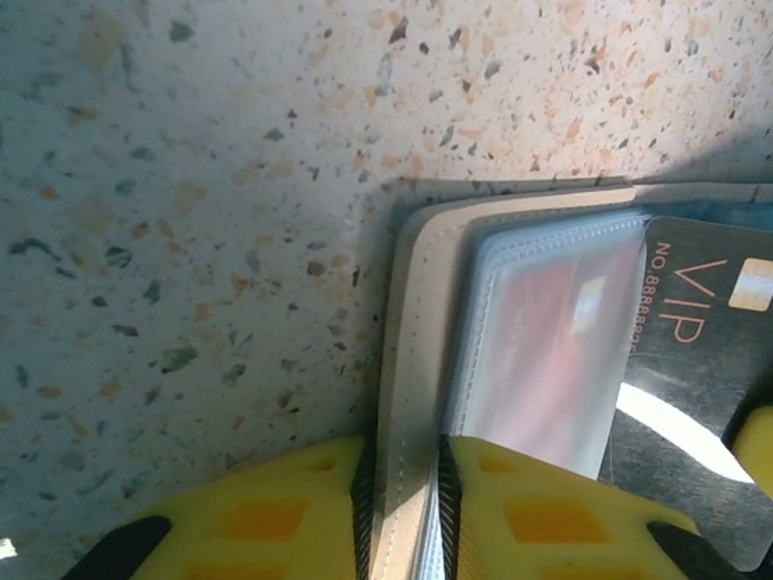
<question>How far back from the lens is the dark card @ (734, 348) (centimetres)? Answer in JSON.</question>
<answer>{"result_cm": 11.6}</answer>
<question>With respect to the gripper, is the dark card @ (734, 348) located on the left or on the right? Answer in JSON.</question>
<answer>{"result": "right"}</answer>
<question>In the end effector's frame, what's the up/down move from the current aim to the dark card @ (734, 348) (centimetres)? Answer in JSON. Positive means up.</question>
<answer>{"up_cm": 0.4}</answer>
